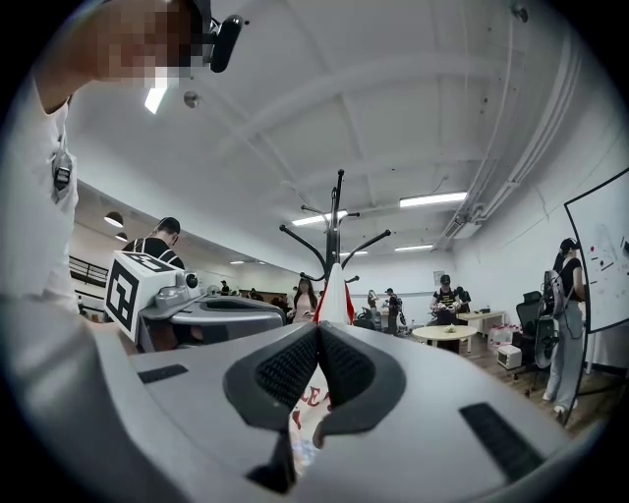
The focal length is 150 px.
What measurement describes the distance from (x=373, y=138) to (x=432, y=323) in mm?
5846

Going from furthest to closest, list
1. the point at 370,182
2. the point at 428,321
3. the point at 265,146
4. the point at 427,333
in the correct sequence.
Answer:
1. the point at 428,321
2. the point at 370,182
3. the point at 265,146
4. the point at 427,333

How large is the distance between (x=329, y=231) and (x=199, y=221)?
313.7 centimetres

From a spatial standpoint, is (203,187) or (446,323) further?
(203,187)

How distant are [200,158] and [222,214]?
1300 millimetres

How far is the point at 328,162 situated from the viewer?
261.9 cm

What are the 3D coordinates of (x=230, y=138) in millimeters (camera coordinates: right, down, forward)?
(-1593, -2014, 2028)

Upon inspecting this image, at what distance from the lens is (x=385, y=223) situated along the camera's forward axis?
4.138 metres

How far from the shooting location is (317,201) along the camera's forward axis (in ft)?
11.910

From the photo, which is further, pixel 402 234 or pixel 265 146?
pixel 402 234

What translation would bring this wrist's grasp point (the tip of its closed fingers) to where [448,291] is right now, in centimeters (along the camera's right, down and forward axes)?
(234.9, 67.8, 206.9)

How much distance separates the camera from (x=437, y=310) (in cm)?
219.6

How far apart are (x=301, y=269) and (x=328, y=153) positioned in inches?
161.89

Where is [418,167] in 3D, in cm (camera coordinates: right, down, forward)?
(191.3, -164.1, 237.9)

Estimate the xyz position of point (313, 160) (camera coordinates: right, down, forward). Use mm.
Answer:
(-139, -1744, 2601)

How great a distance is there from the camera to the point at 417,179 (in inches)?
103.66

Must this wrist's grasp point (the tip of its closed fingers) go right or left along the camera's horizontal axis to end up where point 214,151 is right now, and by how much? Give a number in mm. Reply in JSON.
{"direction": "left", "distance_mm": 2036}

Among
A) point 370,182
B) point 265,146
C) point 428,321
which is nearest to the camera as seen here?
point 265,146

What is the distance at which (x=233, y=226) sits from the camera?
10.697 feet

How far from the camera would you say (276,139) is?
2.210 m

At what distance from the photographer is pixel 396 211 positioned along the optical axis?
11.640 ft

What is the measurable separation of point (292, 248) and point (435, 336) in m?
4.789

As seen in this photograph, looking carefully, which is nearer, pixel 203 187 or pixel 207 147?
pixel 207 147

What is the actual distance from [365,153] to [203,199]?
3358 mm

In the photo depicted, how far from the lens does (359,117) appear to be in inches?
70.33

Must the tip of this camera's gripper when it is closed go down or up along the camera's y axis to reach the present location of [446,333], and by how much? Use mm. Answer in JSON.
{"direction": "down", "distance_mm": 1091}

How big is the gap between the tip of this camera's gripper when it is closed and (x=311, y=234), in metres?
4.986
